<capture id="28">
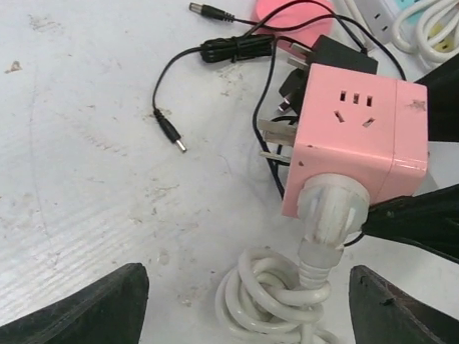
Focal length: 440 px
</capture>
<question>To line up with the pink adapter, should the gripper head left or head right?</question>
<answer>right</answer>
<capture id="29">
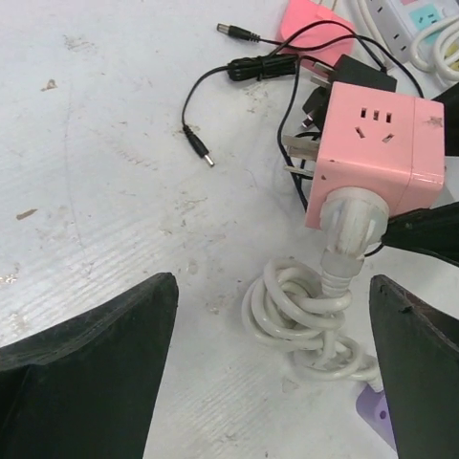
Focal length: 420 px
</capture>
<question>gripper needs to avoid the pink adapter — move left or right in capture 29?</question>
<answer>left</answer>
